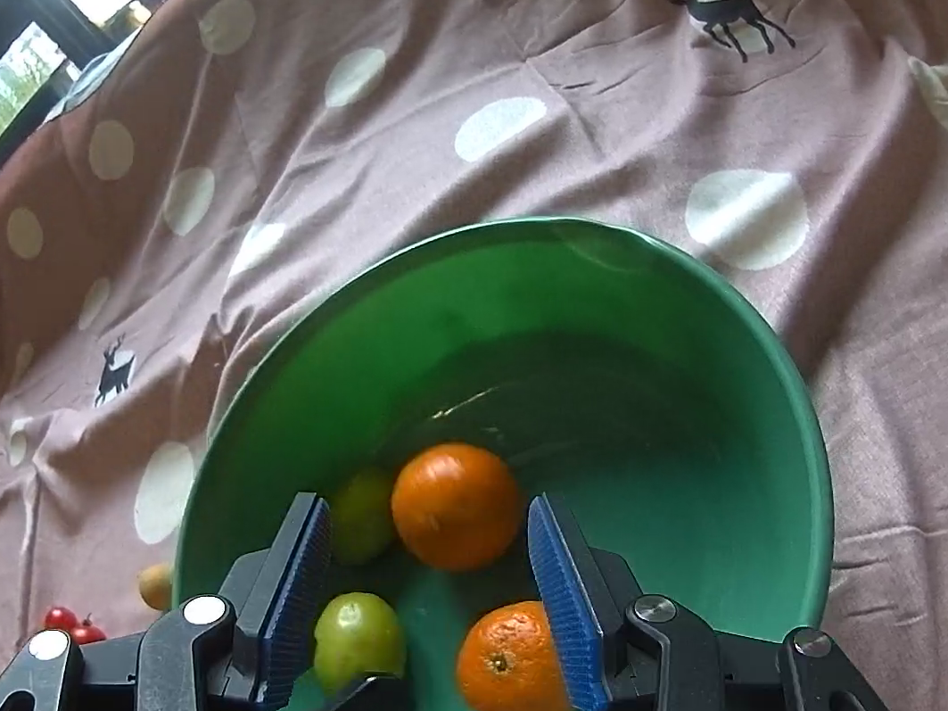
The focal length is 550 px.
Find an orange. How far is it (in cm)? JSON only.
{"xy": [458, 507], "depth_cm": 18.4}
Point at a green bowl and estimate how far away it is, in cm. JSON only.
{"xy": [581, 350], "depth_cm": 21.2}
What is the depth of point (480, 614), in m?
0.19
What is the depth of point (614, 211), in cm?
26.6
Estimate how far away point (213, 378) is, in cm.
33.1
